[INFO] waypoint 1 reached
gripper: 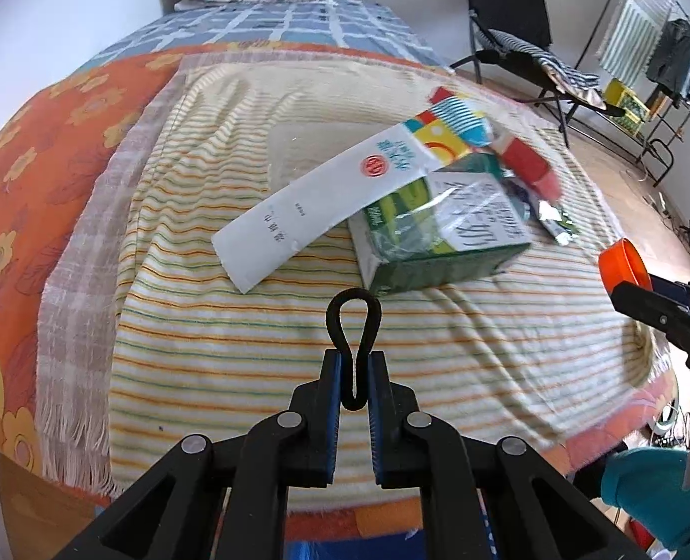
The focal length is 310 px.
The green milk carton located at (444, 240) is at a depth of 16.1 cm.
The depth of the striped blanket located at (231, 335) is 15.7 cm.
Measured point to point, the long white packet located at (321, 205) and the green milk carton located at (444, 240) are 6.9 cm apart.
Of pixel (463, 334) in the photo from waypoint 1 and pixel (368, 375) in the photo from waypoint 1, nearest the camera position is pixel (368, 375) in the photo from waypoint 1.
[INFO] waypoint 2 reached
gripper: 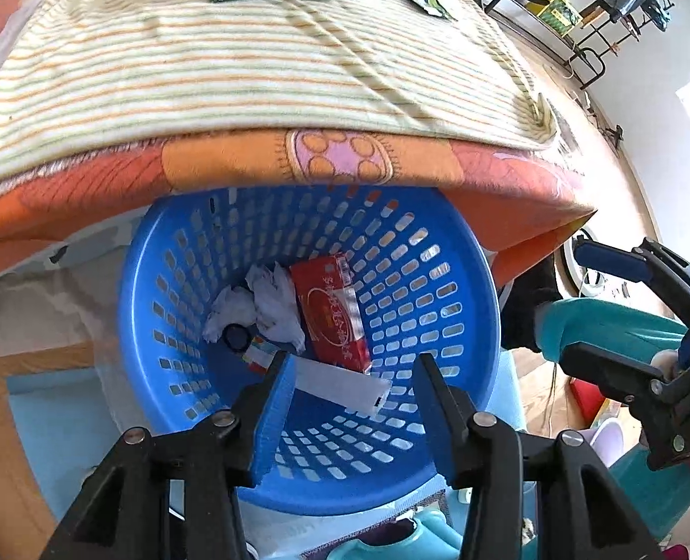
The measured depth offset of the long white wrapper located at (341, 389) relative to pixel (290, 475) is 15.1 cm.
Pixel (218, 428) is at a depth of 7.2 cm.
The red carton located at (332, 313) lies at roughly 35.2 cm from the camera.
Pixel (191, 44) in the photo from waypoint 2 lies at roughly 11.3 cm from the camera.
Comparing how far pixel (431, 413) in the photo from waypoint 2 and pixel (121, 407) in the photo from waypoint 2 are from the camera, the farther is pixel (121, 407) in the photo from waypoint 2.
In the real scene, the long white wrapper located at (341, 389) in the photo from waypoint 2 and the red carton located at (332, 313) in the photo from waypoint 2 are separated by 8.7 cm, point to point.
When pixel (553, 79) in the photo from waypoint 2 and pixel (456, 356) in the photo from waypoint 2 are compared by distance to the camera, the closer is pixel (456, 356) in the photo from waypoint 2.
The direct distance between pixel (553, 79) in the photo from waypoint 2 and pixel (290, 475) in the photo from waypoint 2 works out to 232.7 cm.
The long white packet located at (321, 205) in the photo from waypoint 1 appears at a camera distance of 16.2 cm.
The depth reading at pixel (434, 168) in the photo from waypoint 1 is 16.3 cm.
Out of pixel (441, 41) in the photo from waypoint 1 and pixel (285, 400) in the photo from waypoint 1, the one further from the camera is pixel (441, 41) in the photo from waypoint 1.
